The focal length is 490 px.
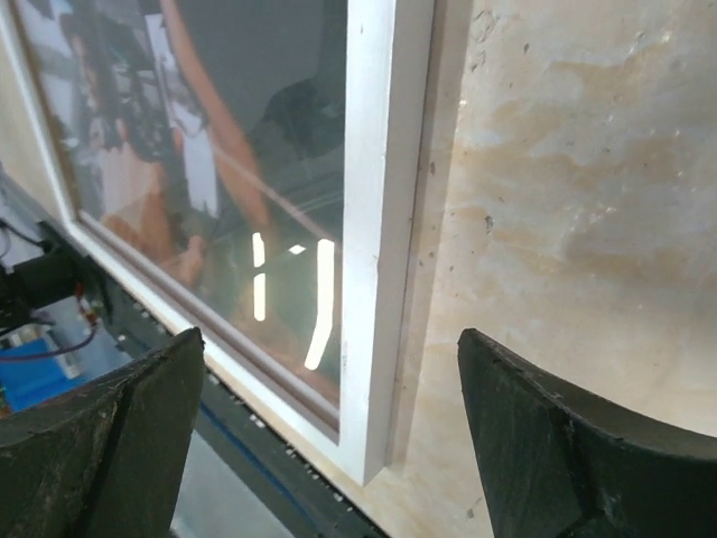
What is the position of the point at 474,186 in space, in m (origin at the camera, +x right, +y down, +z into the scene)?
(0.042, -0.030, 0.177)

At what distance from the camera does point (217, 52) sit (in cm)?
24.6

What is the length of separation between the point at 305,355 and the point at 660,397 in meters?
0.198

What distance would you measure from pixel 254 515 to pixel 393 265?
40.3 centimetres

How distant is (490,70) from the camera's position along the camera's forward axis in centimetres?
15.6

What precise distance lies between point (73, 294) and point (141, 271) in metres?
0.222

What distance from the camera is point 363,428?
0.255 metres

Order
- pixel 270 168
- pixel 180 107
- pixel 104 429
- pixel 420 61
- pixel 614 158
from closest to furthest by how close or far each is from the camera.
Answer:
pixel 104 429 < pixel 614 158 < pixel 420 61 < pixel 270 168 < pixel 180 107

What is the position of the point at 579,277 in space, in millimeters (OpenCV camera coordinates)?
(73, 3, 162)

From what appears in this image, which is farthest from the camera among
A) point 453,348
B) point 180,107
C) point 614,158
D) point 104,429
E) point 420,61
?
point 180,107

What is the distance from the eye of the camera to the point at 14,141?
611 millimetres

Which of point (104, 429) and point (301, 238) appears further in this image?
point (301, 238)

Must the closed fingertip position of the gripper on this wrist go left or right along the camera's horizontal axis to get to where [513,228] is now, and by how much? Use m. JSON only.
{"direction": "right", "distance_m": 0.063}

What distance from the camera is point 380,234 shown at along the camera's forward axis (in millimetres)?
190

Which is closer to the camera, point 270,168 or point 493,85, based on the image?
point 493,85

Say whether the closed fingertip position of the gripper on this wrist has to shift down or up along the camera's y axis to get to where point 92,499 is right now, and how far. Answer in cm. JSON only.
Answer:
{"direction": "down", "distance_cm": 1.7}

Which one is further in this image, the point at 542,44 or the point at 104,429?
the point at 542,44

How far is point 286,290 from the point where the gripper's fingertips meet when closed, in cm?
14.7

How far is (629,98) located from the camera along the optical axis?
0.436ft

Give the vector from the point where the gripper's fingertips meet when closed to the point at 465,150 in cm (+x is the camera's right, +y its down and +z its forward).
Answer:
(4.6, -6.3, 2.5)

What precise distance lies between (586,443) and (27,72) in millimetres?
559

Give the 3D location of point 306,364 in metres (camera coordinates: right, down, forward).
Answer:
(-0.034, 0.061, 0.310)

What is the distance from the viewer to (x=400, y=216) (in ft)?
0.640

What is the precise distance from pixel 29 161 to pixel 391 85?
0.616 metres

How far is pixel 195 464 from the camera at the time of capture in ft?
1.897

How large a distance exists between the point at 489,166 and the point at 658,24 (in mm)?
61

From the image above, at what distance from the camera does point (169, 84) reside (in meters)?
0.291
